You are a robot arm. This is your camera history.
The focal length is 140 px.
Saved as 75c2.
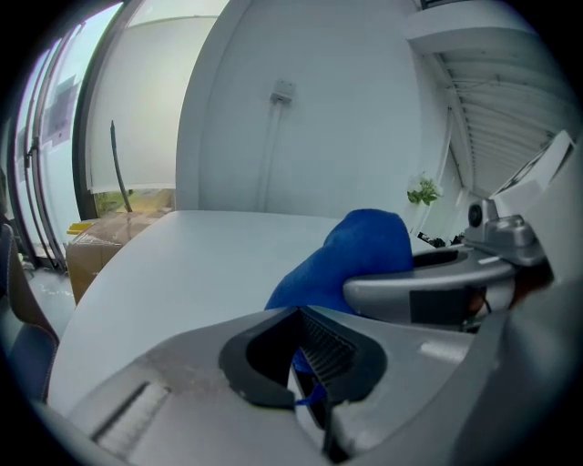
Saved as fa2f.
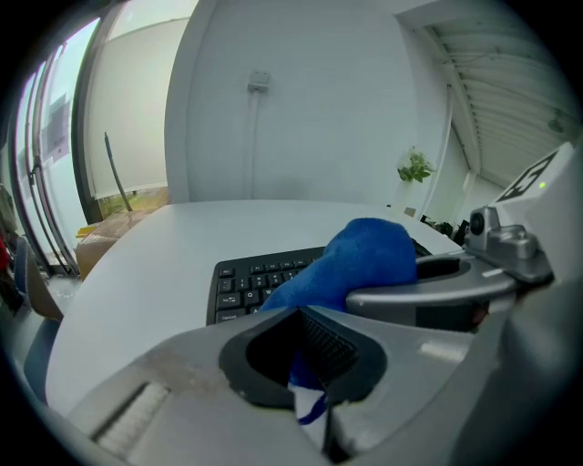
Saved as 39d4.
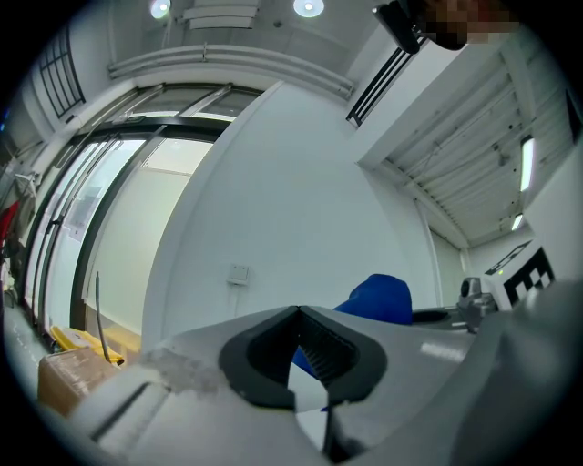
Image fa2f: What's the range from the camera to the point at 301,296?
10.6 cm or so.

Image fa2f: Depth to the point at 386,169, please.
The depth is 79.9 cm.

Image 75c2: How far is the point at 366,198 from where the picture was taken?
82.0 cm or so.

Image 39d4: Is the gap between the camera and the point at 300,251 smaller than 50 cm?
No

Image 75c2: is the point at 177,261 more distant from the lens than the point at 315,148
No

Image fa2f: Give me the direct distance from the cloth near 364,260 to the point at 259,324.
About 8.1 cm, straight-line.

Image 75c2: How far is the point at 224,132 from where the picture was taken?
It's roughly 41.1 cm from the lens.

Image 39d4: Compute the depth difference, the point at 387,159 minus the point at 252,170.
57.6 cm behind.

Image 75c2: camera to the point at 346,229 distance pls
Around 10.3 cm.

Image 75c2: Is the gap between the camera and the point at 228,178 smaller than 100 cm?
Yes

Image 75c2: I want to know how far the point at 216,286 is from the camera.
Estimated at 16.8 cm.

